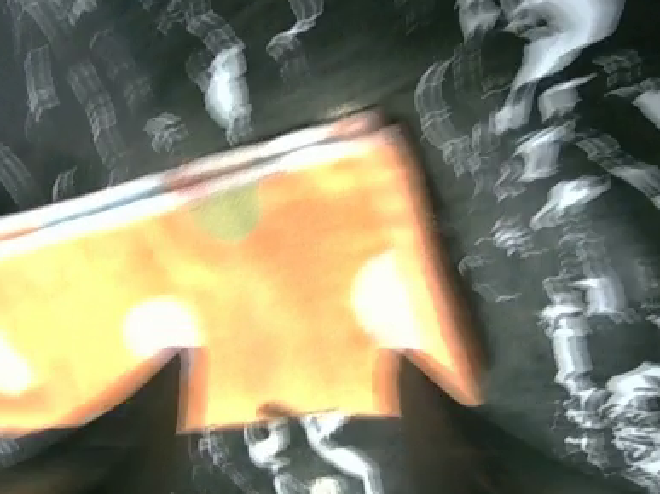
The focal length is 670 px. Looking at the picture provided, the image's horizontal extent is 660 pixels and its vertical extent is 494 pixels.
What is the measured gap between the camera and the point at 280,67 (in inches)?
10.07

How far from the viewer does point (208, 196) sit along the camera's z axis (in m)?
0.28

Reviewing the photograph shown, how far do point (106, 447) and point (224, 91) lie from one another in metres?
0.20

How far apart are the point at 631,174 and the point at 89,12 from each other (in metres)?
0.22

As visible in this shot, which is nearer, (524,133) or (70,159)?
(524,133)

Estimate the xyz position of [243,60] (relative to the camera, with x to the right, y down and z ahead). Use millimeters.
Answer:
(-34, -72, 260)

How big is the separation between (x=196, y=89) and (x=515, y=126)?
0.13m

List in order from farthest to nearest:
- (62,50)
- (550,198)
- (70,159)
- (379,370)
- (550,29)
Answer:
1. (70,159)
2. (62,50)
3. (379,370)
4. (550,198)
5. (550,29)

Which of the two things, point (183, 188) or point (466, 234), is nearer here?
point (466, 234)

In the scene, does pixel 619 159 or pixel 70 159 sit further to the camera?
pixel 70 159

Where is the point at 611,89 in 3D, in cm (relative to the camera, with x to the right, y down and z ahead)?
(8.9, -5.0, 21.8)

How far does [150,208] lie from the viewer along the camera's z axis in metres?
0.29

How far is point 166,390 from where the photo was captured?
4.42 inches

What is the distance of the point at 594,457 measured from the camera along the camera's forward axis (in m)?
0.27

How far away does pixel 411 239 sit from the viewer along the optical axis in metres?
0.24

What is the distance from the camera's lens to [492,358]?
272mm

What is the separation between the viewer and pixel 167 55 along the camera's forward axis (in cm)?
27.1

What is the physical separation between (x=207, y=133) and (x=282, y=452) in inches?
6.53

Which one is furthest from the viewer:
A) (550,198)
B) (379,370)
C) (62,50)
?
(62,50)

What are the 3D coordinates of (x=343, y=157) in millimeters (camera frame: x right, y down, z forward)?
(5, -32, 245)

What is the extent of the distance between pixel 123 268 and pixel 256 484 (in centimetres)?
13.9

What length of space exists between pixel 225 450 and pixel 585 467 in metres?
0.18

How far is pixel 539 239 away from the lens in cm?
24.5
